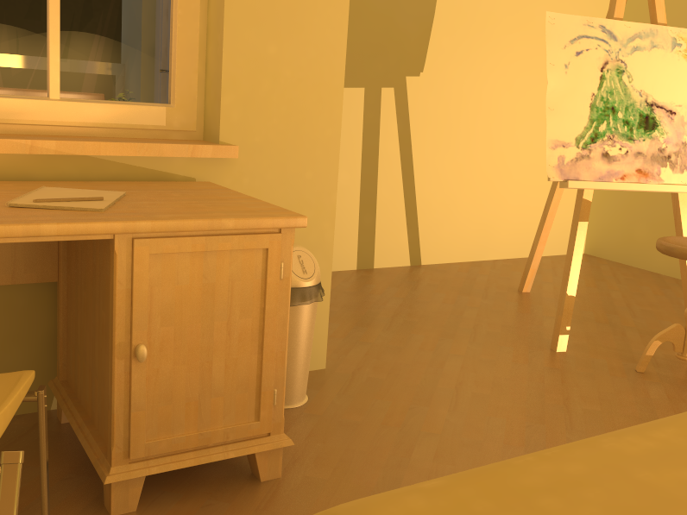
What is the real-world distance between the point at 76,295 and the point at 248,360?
0.57 meters

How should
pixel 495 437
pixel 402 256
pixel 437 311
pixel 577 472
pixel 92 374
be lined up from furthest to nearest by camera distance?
1. pixel 402 256
2. pixel 437 311
3. pixel 495 437
4. pixel 92 374
5. pixel 577 472

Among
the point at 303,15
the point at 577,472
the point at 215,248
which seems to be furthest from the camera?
the point at 303,15

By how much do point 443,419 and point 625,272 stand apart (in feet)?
9.85

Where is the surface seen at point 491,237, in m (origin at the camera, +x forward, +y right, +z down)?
(5.12, 1.00, -0.13)

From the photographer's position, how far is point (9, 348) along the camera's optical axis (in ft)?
7.63

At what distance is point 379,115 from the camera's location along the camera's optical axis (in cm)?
446

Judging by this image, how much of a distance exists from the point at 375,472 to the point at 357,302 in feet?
5.82

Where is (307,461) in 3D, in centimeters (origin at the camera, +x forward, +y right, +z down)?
(219, -10, 58)

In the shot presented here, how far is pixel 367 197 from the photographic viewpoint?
454 centimetres

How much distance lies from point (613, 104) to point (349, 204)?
5.57ft

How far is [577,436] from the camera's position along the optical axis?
2.46m

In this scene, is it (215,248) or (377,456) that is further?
(377,456)

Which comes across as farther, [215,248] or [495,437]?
[495,437]

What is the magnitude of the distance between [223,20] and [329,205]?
2.44 ft

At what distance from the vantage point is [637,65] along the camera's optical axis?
3.32m

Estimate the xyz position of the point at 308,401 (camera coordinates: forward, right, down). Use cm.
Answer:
(261, -12, 49)

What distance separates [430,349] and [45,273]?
1.60 meters

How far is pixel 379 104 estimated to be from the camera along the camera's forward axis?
4445 millimetres

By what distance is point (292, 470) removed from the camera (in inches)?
84.1

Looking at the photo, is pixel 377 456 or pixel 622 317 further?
pixel 622 317

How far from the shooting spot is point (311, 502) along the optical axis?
1.98 metres

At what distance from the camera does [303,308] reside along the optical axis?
97.4 inches
